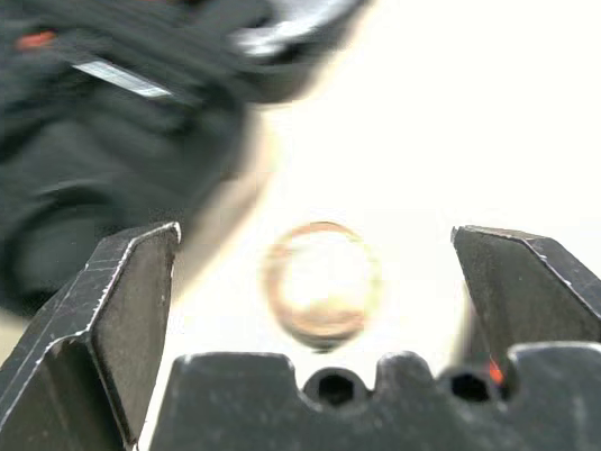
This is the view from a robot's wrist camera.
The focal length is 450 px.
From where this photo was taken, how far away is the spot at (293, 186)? roughly 202 millimeters
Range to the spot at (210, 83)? roughly 213 millimeters
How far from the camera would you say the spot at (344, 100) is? roughly 226 millimeters
